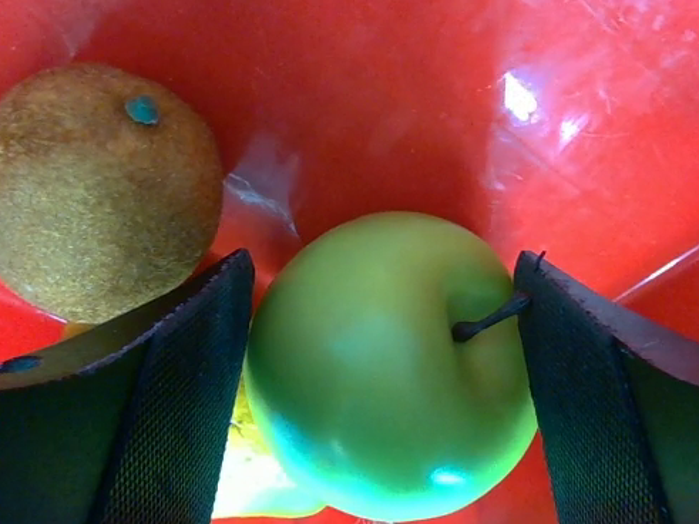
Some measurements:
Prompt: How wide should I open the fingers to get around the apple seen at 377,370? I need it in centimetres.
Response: 7.0

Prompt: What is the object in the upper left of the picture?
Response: It is a round, brown, fuzzy fruit that looks like a kiwi.

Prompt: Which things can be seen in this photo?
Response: Green apple, brown fuzzy fruit, something yellow, red surface, gripper fingers

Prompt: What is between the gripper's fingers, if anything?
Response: A green apple

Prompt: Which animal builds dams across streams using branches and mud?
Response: The beaver

